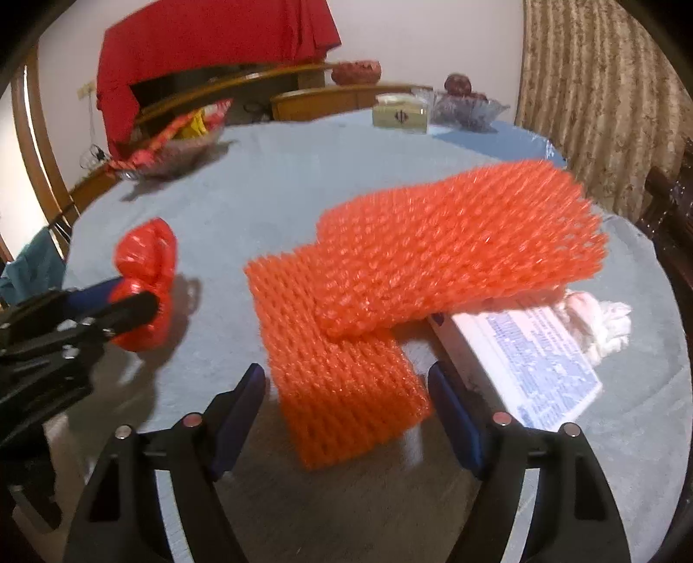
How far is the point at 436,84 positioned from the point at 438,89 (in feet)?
0.13

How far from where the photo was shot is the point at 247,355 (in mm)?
147

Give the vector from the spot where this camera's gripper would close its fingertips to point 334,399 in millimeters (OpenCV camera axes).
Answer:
(-6, 10, -16)

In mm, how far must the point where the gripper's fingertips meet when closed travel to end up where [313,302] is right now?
41

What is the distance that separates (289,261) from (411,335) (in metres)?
0.09

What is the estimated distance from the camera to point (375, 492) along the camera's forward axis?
0.09 m

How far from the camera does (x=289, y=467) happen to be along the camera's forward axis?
4.08 inches

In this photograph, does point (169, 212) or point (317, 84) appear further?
point (317, 84)

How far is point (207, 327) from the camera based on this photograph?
0.16 meters

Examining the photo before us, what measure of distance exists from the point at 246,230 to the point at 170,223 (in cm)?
13.6

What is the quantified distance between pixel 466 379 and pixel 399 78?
1.89 m

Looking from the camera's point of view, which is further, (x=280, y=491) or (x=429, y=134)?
(x=429, y=134)

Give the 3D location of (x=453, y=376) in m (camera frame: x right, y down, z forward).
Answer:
(0.041, 0.031, 0.094)

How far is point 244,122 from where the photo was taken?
3.956ft

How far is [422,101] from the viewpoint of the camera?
436mm

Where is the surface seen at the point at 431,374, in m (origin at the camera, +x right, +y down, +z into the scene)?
(0.036, 0.033, 0.106)

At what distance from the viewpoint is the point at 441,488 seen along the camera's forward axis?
91 mm

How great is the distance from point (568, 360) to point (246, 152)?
1.873 ft

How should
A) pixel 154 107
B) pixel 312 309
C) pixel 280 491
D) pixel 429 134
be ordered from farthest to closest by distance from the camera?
pixel 154 107 > pixel 429 134 > pixel 312 309 > pixel 280 491

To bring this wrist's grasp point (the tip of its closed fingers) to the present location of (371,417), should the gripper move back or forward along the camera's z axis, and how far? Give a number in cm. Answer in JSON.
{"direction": "back", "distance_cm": 2.1}

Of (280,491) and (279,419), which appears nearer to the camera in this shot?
(280,491)

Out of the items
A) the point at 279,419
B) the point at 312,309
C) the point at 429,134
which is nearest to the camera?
the point at 279,419

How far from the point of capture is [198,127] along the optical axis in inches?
15.94

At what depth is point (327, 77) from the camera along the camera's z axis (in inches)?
46.31

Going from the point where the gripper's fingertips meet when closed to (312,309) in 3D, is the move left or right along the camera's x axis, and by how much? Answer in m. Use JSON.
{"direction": "left", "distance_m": 0.019}

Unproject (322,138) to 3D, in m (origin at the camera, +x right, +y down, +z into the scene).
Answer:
(-0.047, -0.299, 0.444)

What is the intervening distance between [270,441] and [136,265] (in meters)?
0.12
